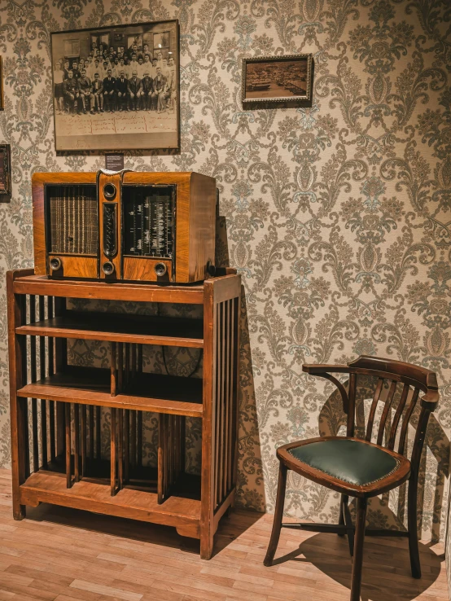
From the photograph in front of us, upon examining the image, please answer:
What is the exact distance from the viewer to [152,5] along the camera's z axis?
7.36ft

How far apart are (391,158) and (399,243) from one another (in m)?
0.33

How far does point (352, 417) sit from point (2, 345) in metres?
1.73

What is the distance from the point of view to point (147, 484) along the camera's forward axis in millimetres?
2230

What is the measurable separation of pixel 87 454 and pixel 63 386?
576mm

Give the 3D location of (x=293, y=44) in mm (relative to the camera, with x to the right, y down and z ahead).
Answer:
(270, -1019, 2100)

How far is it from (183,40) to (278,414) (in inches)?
64.4

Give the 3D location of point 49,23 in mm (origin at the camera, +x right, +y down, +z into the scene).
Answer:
(-798, -1255, 2389)

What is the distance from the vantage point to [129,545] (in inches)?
80.8

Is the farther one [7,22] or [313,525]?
[7,22]

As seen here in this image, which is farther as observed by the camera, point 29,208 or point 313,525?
point 29,208

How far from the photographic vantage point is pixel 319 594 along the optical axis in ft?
5.88

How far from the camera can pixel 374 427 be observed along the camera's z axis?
2.18 meters

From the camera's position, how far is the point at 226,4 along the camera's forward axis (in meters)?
2.16

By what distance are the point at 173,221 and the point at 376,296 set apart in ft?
2.84

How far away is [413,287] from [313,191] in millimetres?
550

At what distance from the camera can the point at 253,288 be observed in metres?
2.26

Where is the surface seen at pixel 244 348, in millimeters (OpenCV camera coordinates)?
(83, 210, 2293)

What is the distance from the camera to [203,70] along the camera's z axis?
221 centimetres

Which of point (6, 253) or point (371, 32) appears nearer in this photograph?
point (371, 32)

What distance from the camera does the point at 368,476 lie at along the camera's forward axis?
1.65 metres
